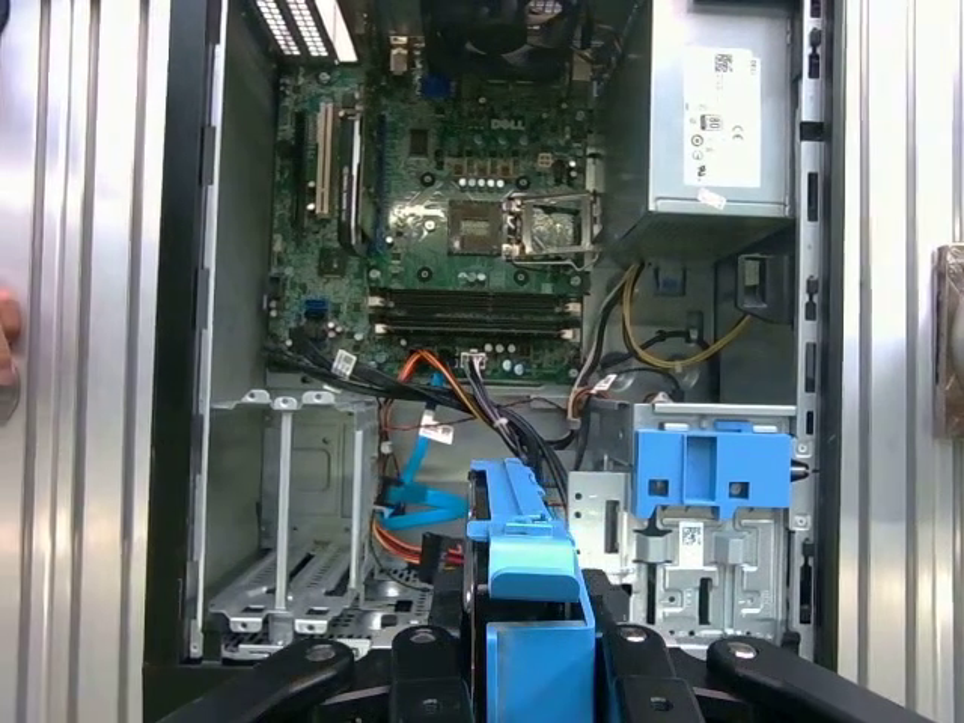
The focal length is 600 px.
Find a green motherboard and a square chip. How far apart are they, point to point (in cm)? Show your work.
Green motherboard: pixel (399, 166), depth: about 46.7 cm
Square chip: pixel (473, 222), depth: about 46.5 cm
Offset across the image: about 7.3 cm
Depth offset = 46.7 - 46.5 = 0.2 cm
Total distance = sqrt(offset across the image^2 + depth offset^2) = sqrt(7.3^2 + 0.2^2) = 7.3 cm
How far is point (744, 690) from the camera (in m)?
0.106
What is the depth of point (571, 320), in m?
0.454
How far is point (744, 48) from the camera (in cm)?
32.9
